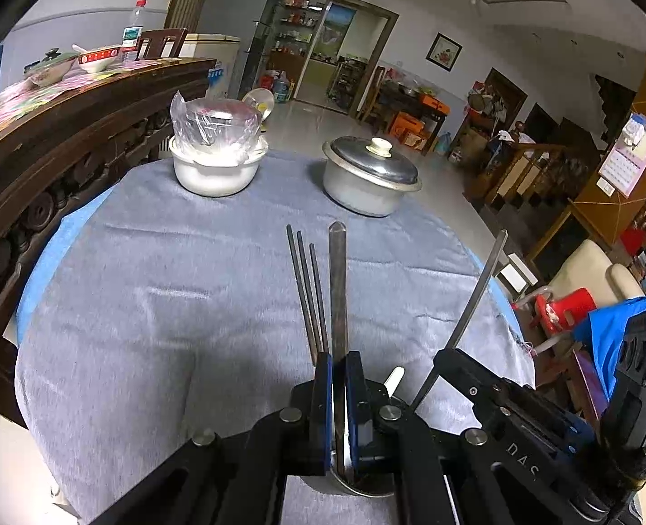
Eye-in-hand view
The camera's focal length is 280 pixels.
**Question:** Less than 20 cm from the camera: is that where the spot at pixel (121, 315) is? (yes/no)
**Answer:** no

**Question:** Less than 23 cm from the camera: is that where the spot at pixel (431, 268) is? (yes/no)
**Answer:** no

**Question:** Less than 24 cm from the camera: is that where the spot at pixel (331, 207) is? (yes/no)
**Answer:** no

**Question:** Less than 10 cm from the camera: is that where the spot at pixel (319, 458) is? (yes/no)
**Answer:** yes

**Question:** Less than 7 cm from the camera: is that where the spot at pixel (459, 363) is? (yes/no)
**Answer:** no

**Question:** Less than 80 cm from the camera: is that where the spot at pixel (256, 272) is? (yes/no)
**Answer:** yes

